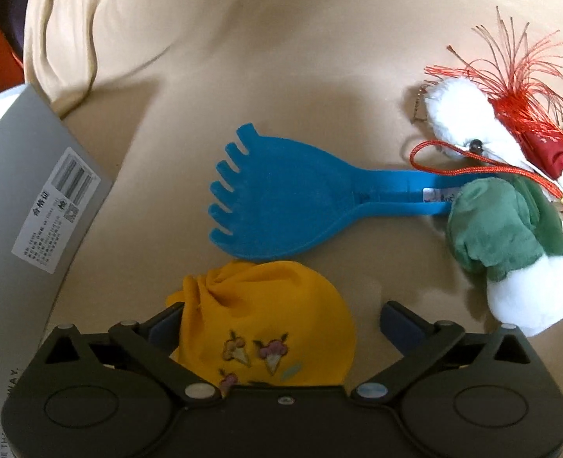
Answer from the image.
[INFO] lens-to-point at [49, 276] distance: 16 cm
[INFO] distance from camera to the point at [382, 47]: 22 cm
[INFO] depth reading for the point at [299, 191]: 17 cm
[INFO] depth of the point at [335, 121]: 20 cm
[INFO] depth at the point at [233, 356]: 11 cm
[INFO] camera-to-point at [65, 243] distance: 17 cm
